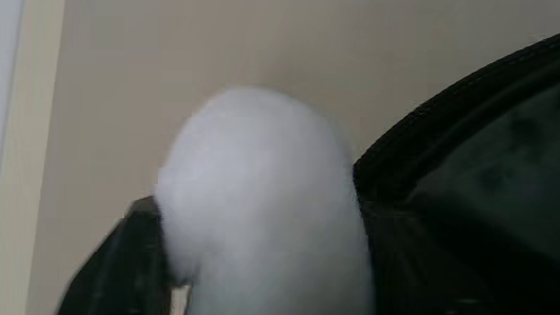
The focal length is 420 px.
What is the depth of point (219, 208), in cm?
7.3
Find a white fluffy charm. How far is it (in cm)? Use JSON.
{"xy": [263, 231], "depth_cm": 7.0}
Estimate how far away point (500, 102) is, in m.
0.089
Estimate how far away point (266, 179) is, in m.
0.072
